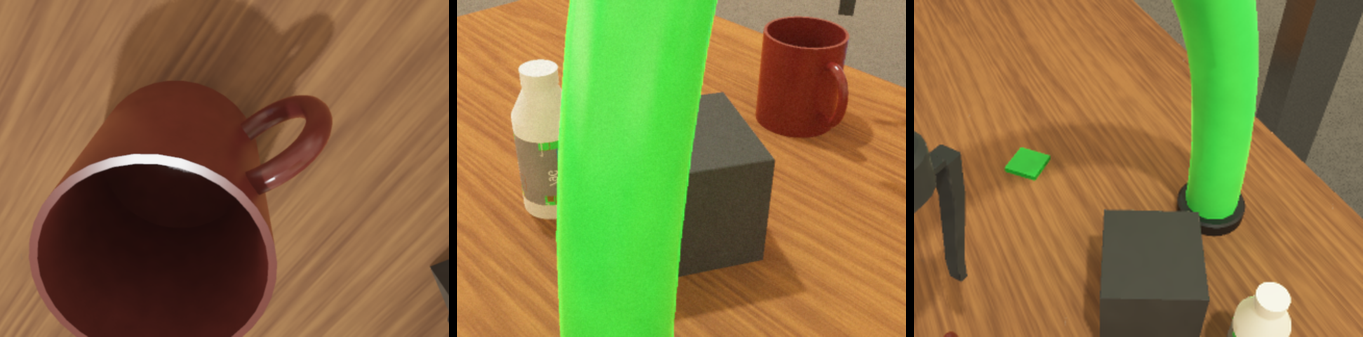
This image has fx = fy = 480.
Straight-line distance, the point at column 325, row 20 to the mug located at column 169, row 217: 0.13 metres.
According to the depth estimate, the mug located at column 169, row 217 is 0.27 metres from the camera.
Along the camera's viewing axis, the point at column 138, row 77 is 0.24 metres out.
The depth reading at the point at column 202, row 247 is 0.25 metres.
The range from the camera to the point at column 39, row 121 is 0.25 metres.
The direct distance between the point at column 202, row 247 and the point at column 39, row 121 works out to 0.11 metres.
